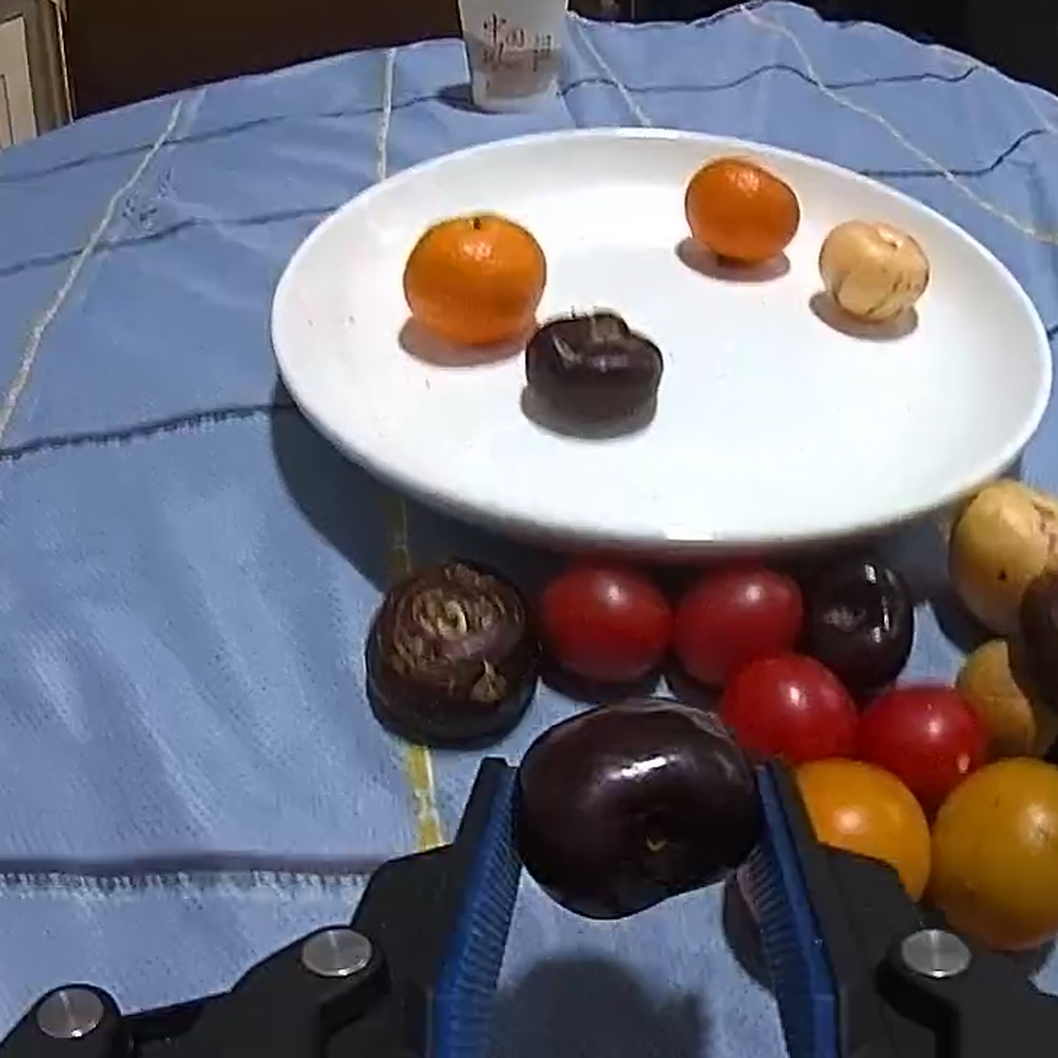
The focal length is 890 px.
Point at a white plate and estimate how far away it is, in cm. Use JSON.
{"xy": [792, 433], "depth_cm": 27.0}
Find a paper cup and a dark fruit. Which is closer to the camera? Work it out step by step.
Paper cup: pixel (511, 9), depth ≈ 43.8 cm
Dark fruit: pixel (631, 799), depth ≈ 10.7 cm
Depths: 10.7 < 43.8
Answer: dark fruit
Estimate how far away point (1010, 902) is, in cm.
15.0
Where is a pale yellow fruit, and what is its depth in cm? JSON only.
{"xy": [1018, 531], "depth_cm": 20.5}
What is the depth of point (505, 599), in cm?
20.4
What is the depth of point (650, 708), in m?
0.119
